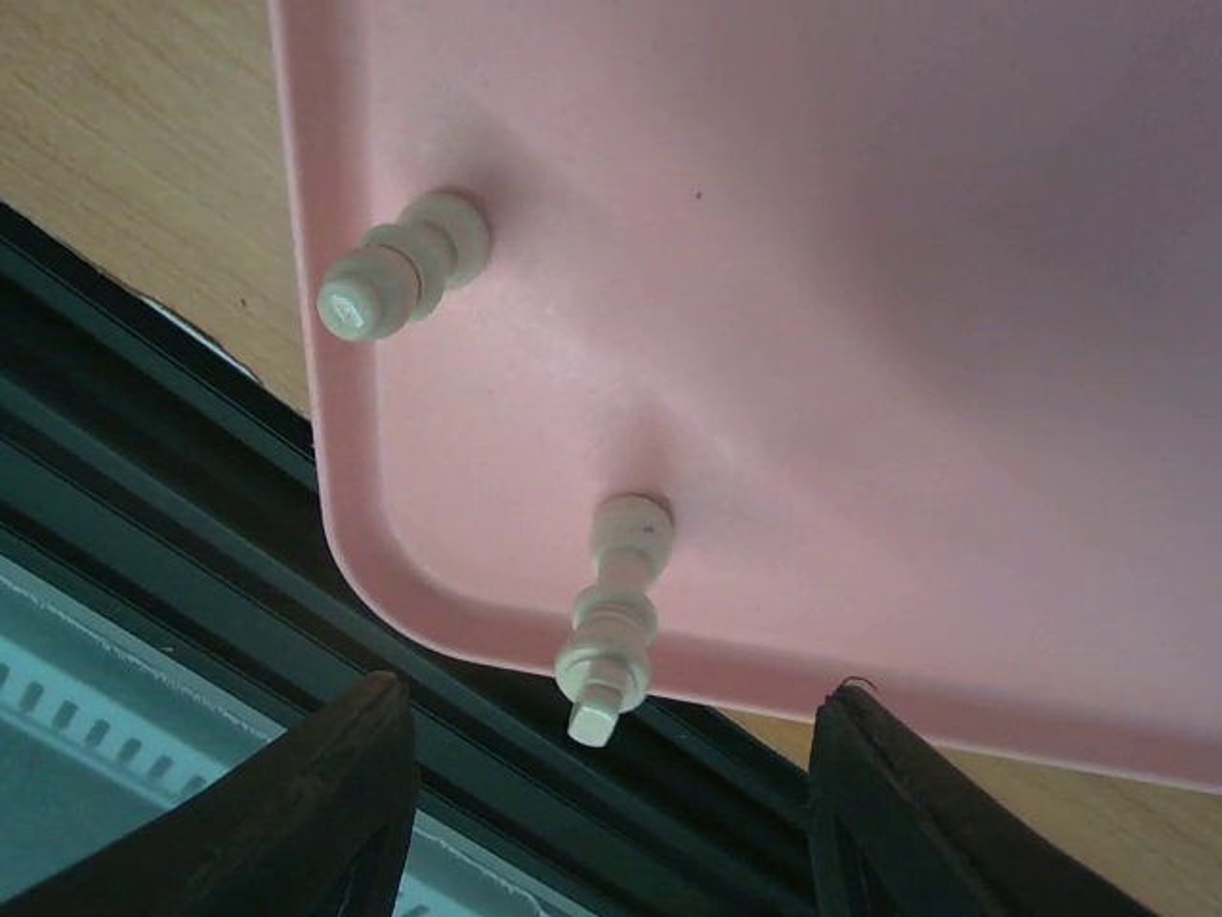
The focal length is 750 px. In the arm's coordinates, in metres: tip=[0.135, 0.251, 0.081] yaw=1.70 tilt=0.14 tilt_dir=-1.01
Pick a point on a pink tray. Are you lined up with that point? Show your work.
Pink tray: pixel (850, 277)
Where the gripper would land: (666, 460)
Offset right in the picture: about 0.031 m
Offset up in the picture: about 0.039 m
Picture right, in the arm's axes = (cos(yaw), sin(yaw)) = (cos(1.70), sin(1.70)) = (-0.129, 0.992)
Picture up, in the arm's axes = (-sin(yaw), cos(yaw)) = (-0.992, -0.129)
Move = offset right * picture right + offset up * picture up = 0.031 * (-0.129, 0.992) + 0.039 * (-0.992, -0.129) = (-0.043, 0.026) m
New position = tip + move = (0.135, 0.251) + (-0.043, 0.026) = (0.092, 0.277) m
Distance to move = sqrt((-0.043)^2 + 0.026^2) = 0.050 m
Lined up (within 0.02 m)? 0.050 >= 0.02, so no
